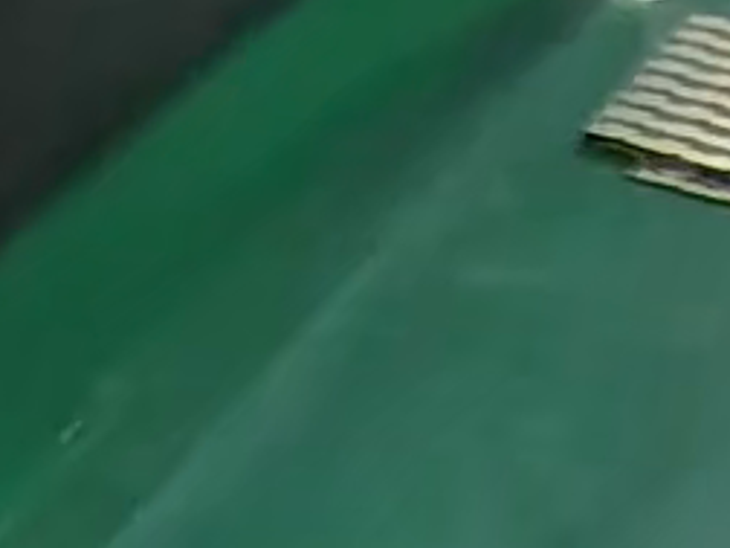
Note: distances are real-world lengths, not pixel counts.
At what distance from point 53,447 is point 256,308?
0.09m

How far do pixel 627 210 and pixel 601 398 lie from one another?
0.319 feet

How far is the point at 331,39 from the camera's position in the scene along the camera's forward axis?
741mm

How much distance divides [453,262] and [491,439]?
89mm

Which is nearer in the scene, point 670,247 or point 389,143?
point 670,247

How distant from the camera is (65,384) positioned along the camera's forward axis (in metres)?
0.63

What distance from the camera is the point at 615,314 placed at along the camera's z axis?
0.60m

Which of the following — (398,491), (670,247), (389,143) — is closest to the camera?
(398,491)

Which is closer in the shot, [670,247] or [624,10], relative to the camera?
[670,247]

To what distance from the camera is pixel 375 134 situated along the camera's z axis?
2.258 ft

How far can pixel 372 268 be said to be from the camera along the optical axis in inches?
24.91

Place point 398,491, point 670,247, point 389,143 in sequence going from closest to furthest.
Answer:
point 398,491
point 670,247
point 389,143

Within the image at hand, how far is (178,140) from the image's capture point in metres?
0.71

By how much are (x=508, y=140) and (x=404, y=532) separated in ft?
0.64

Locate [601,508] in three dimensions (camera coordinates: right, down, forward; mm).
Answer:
(76, 75, 534)

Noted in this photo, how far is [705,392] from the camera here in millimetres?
563

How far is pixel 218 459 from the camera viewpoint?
58.5 centimetres

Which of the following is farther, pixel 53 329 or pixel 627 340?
pixel 53 329

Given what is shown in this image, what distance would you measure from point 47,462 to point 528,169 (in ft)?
0.70

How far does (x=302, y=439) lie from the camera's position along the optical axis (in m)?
0.58

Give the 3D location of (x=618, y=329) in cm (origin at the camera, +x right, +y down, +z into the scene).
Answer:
(9.0, 2.0, 59.2)

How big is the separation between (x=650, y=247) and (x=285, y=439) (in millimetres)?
154

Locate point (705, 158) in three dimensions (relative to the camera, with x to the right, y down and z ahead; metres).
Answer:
(0.134, -0.045, 0.648)
